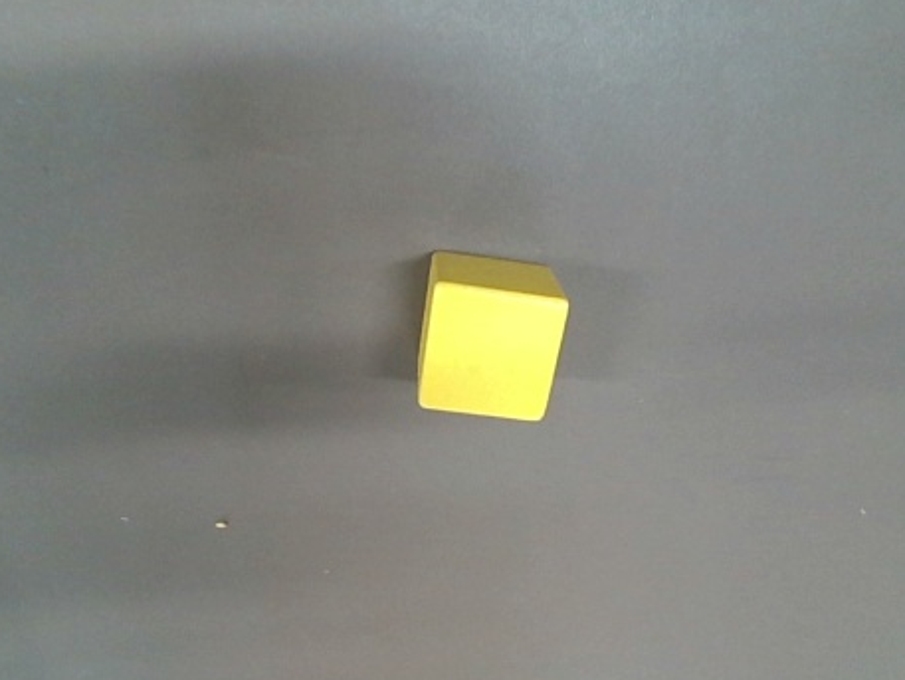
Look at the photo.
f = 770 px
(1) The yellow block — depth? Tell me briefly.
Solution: Around 27.5 centimeters.
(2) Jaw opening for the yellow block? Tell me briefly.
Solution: 4.9 centimeters wide.
